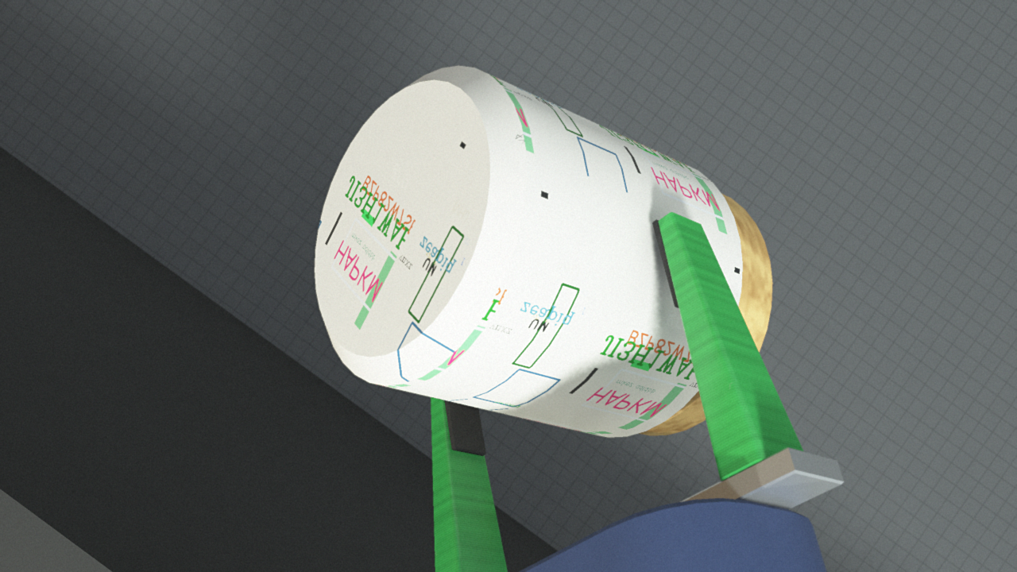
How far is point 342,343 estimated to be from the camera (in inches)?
12.52

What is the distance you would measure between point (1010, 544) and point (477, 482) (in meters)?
1.05

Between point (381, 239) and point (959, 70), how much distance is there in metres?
1.10

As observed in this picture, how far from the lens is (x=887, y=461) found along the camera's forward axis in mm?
1249

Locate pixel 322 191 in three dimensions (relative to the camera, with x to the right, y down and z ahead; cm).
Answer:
(-19.1, -9.7, 126.7)

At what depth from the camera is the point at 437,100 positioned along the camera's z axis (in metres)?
0.31

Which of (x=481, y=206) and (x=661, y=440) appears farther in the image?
(x=661, y=440)

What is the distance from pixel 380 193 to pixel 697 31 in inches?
39.91

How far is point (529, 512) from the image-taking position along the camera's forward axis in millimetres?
1245

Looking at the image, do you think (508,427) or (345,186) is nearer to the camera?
(345,186)

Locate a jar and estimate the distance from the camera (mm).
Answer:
(521,260), 286 mm

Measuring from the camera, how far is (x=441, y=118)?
1.012 feet

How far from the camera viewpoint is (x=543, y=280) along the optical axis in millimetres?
292

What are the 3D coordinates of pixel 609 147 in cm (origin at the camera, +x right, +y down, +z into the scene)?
(2.6, -3.6, 31.8)

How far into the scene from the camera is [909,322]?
49.57 inches

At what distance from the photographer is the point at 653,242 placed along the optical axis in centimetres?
31.4

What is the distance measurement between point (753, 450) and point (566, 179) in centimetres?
7.8

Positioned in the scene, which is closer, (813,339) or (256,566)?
(256,566)
